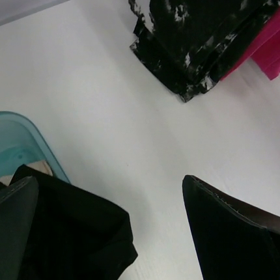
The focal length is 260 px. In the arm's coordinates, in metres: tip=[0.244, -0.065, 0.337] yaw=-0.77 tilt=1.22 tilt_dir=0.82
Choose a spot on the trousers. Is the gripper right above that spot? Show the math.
Trousers: at (85, 234)
Where the gripper would land: (118, 216)
Offset right in the picture ~ -0.046 m
Offset up in the picture ~ -0.023 m
Picture right, in the arm's axes = (cos(yaw), sin(yaw)) = (cos(-0.77), sin(-0.77)) = (0.718, -0.696)
Picture up, in the arm's axes = (-sin(yaw), cos(yaw)) = (0.696, 0.718)
Move = offset right * picture right + offset up * picture up = -0.046 * (0.718, -0.696) + (-0.023) * (0.696, 0.718) = (-0.049, 0.016) m
Target = tip + move = (0.244, -0.065) + (-0.049, 0.016) = (0.195, -0.049) m
Length of the move = sqrt((-0.049)**2 + 0.016**2) = 0.052 m
Lined up (within 0.02 m)? 0.052 >= 0.02, so no
